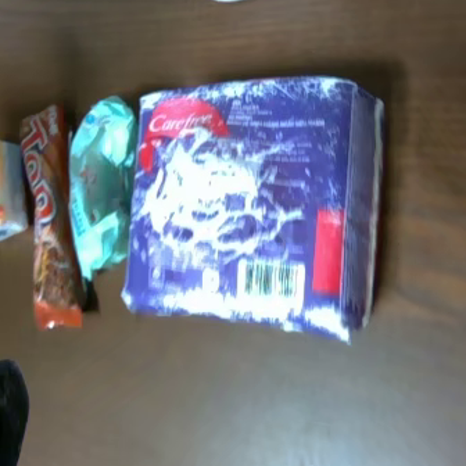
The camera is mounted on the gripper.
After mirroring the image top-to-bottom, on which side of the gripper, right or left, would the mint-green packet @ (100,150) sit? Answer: left
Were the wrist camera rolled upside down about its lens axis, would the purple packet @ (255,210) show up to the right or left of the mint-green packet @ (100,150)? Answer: left
